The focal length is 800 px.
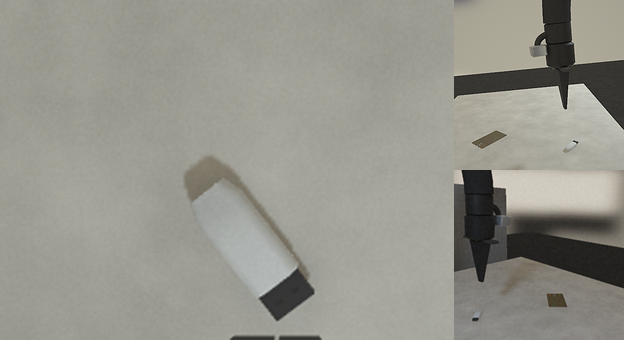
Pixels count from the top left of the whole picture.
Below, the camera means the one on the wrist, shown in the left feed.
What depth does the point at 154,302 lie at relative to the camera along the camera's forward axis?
0.245 metres

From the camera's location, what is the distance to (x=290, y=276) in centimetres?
23.3

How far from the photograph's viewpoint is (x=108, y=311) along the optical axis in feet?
0.812

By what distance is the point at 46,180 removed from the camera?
0.800 ft

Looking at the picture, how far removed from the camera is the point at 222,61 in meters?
0.232

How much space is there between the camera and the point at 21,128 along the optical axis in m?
0.242
